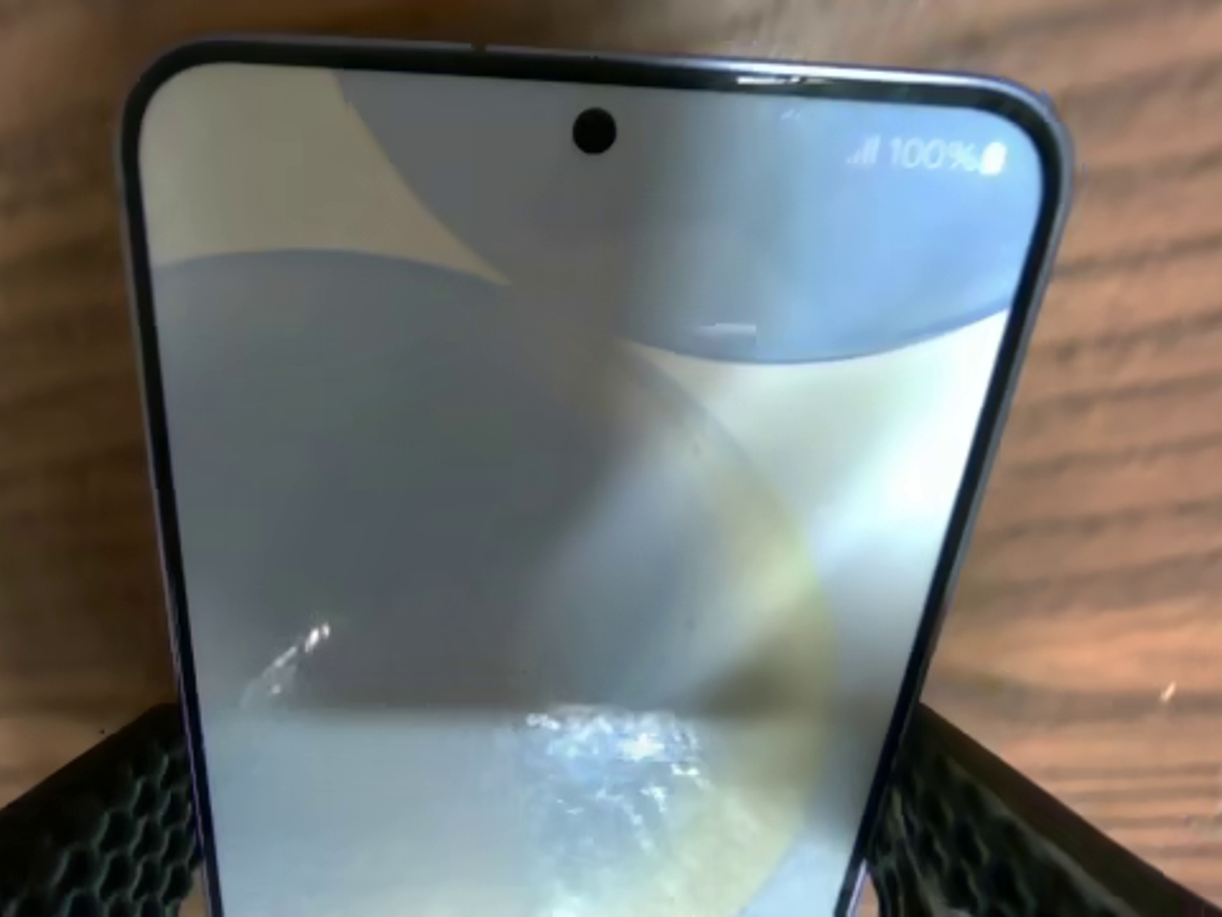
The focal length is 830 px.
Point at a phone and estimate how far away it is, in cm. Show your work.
Location: (589, 513)
Edges: (154, 477), (986, 477)
Apparent size = 986 − 154 = 832 px
Physical size ≈ 7.2 cm
Depth = focal length × physical size ÷ apparent size = 830 × 7.2 ÷ 832 = 7.2 cm
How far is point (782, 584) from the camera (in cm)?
7.5
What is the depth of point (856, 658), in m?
0.078
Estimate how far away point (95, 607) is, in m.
0.091
